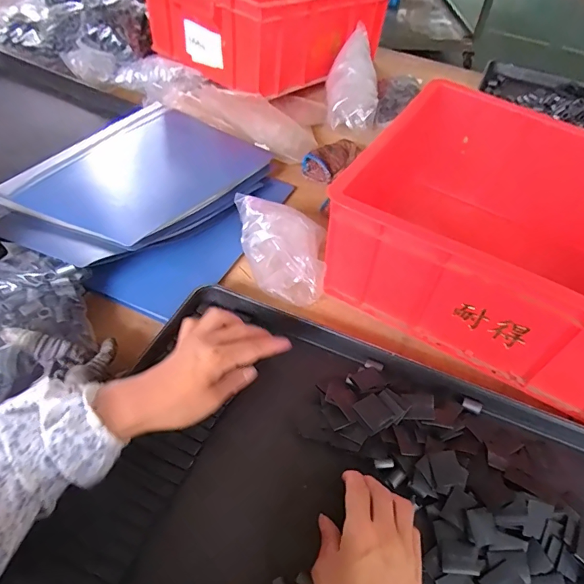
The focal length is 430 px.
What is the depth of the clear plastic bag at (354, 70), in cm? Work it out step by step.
Endpoints: (358, 24), (364, 130)
True size ≈ 18.7 cm
Size in pixels = √((364 - 358)² + (130 - 24)²) = 106 px
Depth = focal length × true size / size in pixels = 430 × 18.7 / 106 = 75.9 cm
